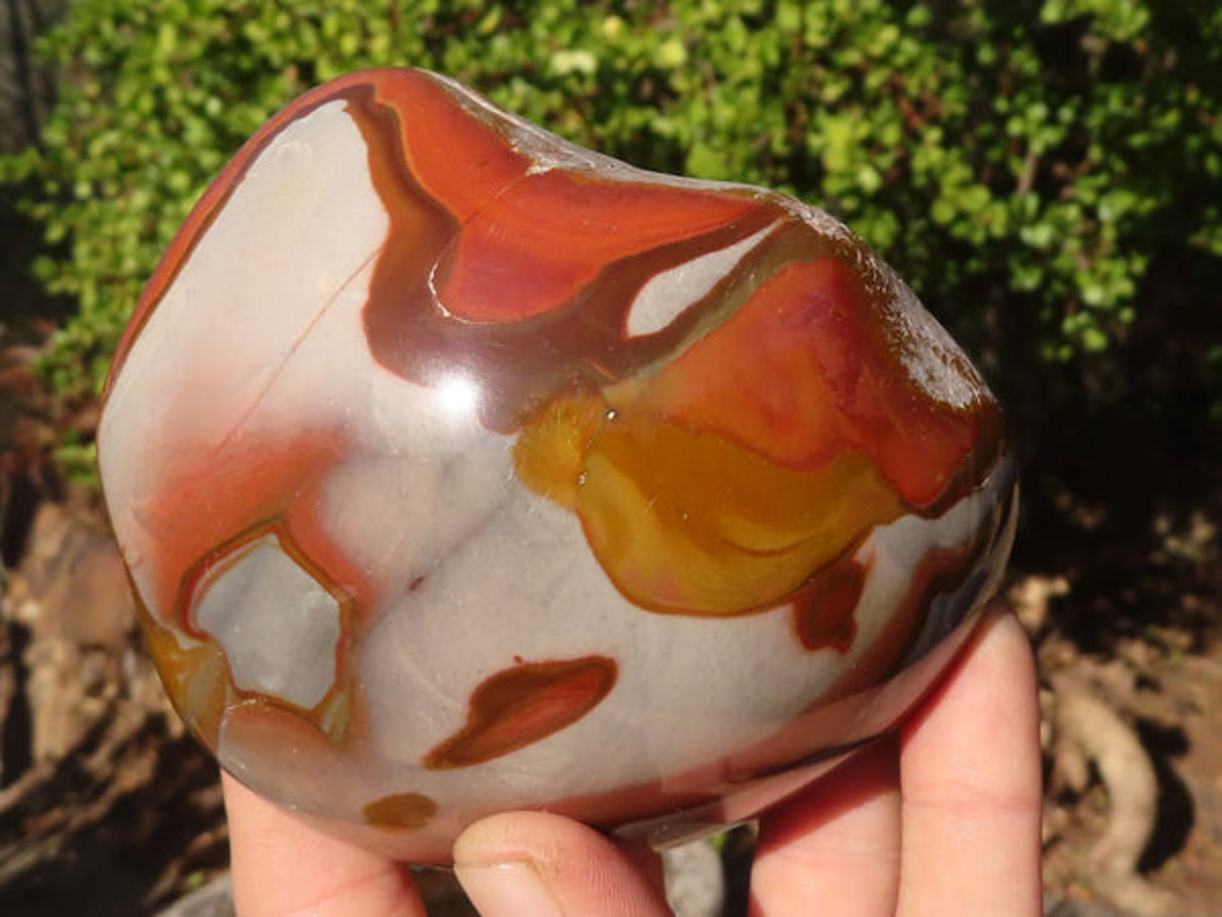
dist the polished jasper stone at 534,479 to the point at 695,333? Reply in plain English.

Close to 1.0 inches.

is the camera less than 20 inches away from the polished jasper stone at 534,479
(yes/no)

yes

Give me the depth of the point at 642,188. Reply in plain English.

Close to 8.9 inches.

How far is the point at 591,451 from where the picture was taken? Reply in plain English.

8.2 inches from the camera.

